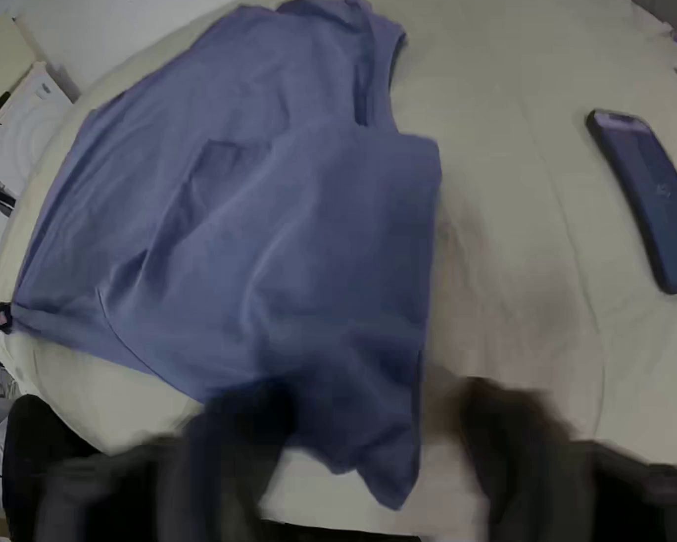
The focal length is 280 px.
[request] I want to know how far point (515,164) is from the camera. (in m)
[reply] 0.136 meters.
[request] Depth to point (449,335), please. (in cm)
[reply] 11.6 centimeters.
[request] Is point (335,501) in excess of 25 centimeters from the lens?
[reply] No.
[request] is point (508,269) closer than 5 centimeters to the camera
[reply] No.
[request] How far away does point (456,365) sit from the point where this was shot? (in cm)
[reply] 11.1 centimeters.
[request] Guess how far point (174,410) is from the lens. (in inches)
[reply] 5.4 inches.
